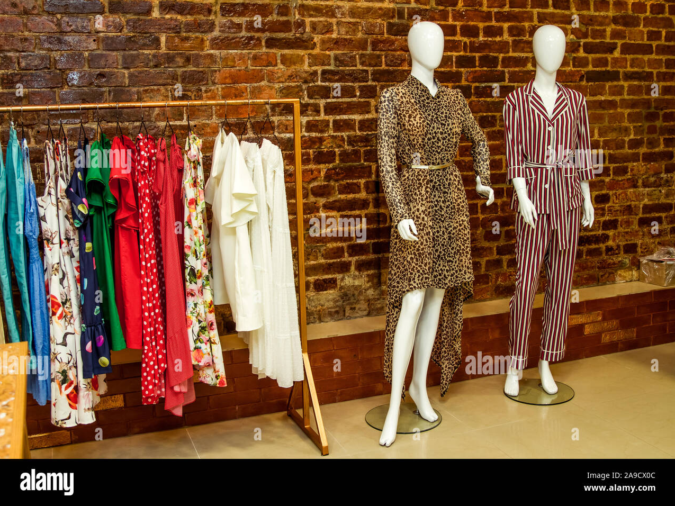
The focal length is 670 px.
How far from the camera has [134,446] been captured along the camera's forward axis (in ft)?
9.84

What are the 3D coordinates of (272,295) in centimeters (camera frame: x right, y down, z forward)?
(-27, 18, 280)

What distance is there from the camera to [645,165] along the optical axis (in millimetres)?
4347

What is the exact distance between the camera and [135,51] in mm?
3127

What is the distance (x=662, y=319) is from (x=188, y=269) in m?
3.04

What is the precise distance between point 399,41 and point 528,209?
3.86ft

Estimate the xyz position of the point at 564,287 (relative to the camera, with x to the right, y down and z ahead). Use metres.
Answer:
(1.15, 0.18, 3.38)

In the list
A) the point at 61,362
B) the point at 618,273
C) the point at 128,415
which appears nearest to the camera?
the point at 61,362

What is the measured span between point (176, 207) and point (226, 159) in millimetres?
286

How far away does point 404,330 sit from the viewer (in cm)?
296

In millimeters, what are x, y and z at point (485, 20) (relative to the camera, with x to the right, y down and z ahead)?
(847, -1330, 3814)

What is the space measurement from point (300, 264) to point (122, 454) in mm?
1139

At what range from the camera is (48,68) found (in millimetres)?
3016

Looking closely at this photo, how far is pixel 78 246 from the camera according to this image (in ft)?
8.52

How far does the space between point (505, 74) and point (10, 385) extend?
3130 mm

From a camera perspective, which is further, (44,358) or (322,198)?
(322,198)

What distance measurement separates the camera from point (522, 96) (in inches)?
128

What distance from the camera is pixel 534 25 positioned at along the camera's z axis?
394cm

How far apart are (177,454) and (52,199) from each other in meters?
1.21

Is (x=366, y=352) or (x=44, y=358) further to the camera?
(x=366, y=352)

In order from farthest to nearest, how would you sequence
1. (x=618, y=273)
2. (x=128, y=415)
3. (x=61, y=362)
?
(x=618, y=273) → (x=128, y=415) → (x=61, y=362)

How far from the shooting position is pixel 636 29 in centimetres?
423

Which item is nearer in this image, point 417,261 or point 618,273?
point 417,261
